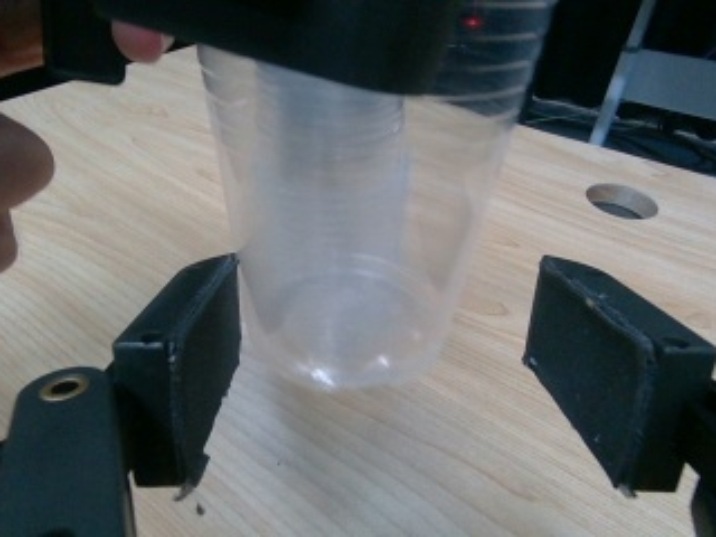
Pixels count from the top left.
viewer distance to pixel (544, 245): 32.5 centimeters
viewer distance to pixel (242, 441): 20.6 centimeters
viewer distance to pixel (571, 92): 204.8 centimeters
